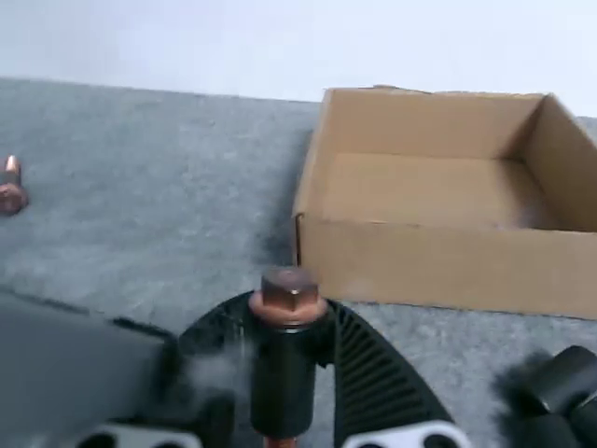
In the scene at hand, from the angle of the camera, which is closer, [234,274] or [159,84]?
[234,274]

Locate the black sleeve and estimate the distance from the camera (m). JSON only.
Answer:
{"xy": [283, 374], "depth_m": 0.109}

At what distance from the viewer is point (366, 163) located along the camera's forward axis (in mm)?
312

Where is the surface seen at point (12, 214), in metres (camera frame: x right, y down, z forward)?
(-0.191, -0.007, 0.271)

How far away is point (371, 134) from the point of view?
1.018 ft

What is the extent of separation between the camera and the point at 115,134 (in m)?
0.362

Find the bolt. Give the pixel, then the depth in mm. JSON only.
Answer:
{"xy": [287, 295], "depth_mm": 106}

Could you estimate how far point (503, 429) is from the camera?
15.7 cm

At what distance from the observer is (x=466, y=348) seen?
0.608 feet

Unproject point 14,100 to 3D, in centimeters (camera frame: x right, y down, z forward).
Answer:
(-30.5, -12.8, 43.3)

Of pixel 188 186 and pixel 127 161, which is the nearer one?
pixel 188 186

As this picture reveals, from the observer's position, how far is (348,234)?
175 mm

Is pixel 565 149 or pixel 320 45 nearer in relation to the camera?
pixel 565 149

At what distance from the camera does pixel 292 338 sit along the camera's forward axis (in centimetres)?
10.5

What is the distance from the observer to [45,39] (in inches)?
17.31

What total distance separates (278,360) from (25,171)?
0.302 metres

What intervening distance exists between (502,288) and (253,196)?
0.163m

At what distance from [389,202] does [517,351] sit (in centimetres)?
11.9

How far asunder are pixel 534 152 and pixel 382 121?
0.104m
